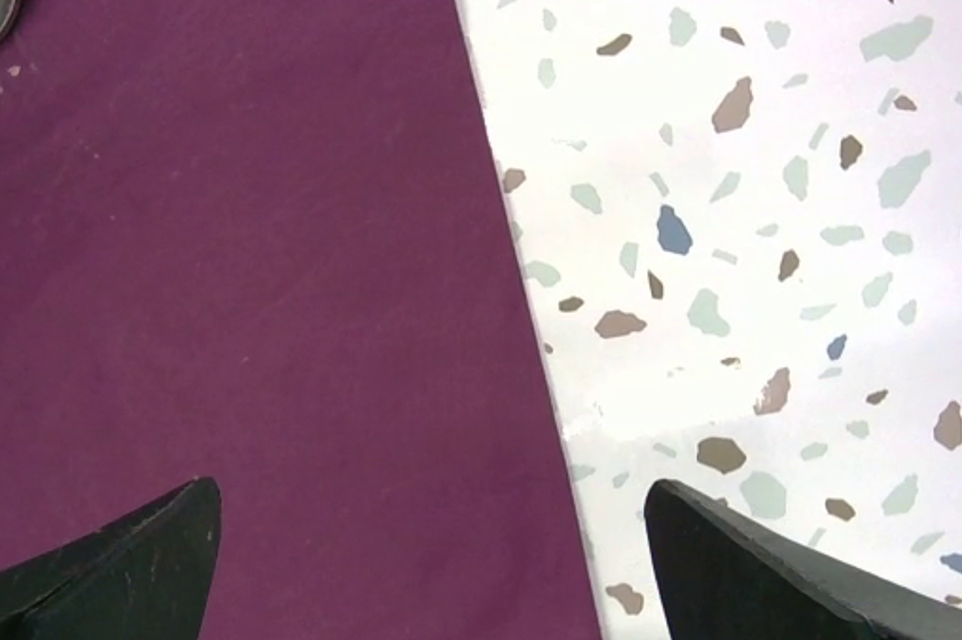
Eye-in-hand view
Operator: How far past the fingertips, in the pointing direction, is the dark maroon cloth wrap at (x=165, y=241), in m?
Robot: 0.190 m
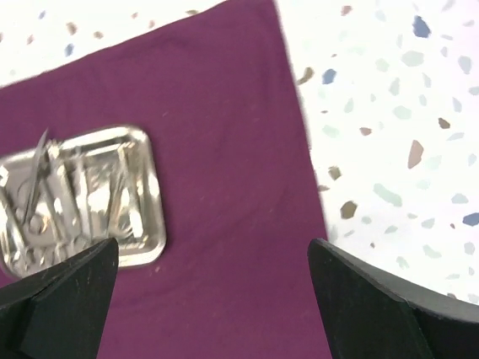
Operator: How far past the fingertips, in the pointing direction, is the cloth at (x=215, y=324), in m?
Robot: 0.058 m
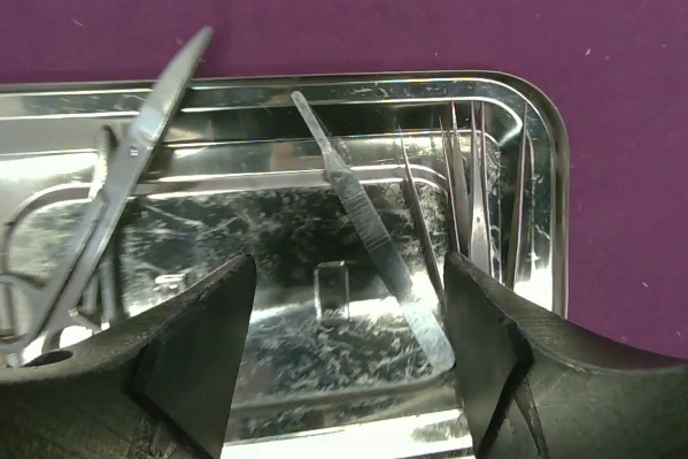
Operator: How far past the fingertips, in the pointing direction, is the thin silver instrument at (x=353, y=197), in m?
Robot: 0.030 m
